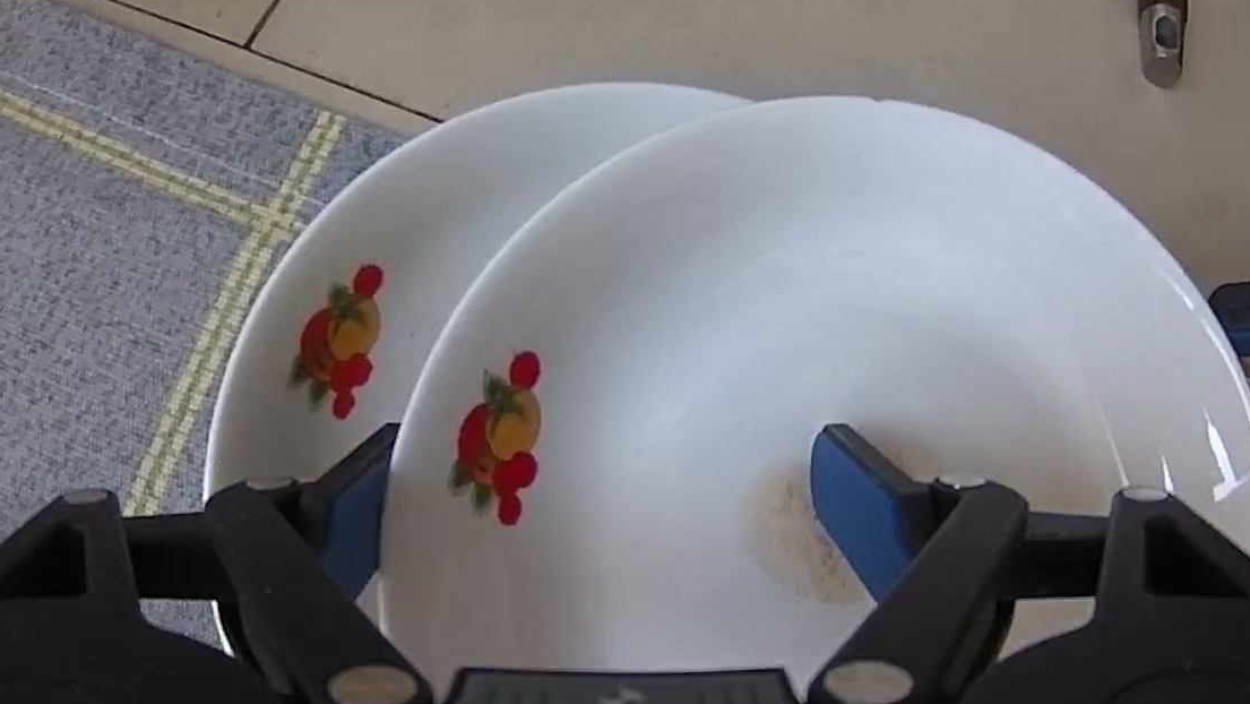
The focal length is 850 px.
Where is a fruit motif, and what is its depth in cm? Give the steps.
Pixel: (494, 447)
Endpoints: (487, 509), (514, 357)
Span in the image = √((514 - 487)² + (509 - 357)²) = 154 px
True span ≈ 2.7 cm
Depth = focal length × true span / span in the image = 850 × 2.7 / 154 = 14.9 cm
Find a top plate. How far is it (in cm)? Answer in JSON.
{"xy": [765, 273], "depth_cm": 16.0}
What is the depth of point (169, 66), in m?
0.191
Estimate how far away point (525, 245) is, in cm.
14.0
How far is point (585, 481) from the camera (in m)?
0.147
